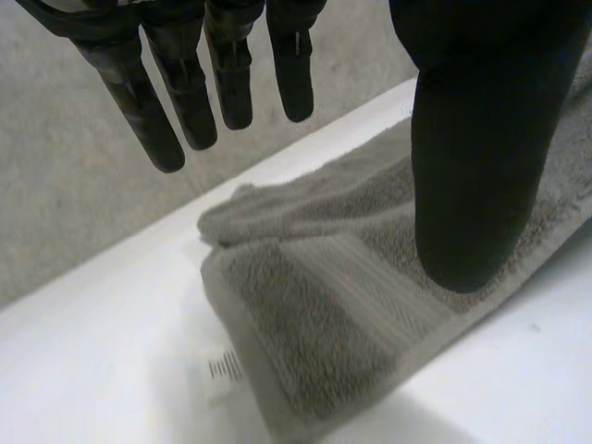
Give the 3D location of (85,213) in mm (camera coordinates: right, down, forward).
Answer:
(-342, -19, 584)

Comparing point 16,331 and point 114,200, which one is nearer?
point 16,331

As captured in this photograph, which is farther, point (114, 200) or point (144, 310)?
point (114, 200)

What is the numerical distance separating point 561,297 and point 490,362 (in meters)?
0.05

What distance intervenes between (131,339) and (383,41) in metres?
0.90

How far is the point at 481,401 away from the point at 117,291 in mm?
383

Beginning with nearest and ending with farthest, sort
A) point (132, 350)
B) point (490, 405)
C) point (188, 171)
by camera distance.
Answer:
point (490, 405), point (132, 350), point (188, 171)

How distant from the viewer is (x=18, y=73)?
20.27 inches

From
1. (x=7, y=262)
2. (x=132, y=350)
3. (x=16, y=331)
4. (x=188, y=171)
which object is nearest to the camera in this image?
(x=132, y=350)

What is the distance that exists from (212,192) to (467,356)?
22.63 inches

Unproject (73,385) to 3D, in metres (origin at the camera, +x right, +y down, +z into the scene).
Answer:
(-0.168, 0.120, 0.270)

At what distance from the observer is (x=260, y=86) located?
2.398 feet

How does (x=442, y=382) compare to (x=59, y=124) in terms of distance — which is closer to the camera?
(x=442, y=382)

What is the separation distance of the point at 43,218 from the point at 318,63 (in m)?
0.61

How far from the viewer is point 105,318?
1.156 feet

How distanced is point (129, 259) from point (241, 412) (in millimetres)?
378

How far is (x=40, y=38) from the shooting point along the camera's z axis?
1.719ft

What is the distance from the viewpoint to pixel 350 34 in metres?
0.84

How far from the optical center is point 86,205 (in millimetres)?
583

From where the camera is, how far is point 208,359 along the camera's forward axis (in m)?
0.23

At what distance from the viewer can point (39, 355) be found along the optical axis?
339 millimetres

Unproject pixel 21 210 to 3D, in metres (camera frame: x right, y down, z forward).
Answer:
(-0.410, -0.022, 0.536)

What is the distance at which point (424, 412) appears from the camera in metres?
0.15
